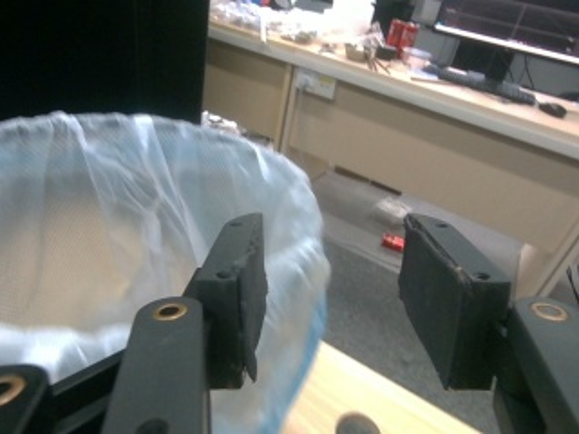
1. Let me know the depth of the wooden desk seen at (474,136). Measure in m.
1.32
2. Let me know the depth of the bag seen at (51,225). Measure in m.
0.30
3. Let me know the depth of the spot at (299,116). Measure in m.
1.66
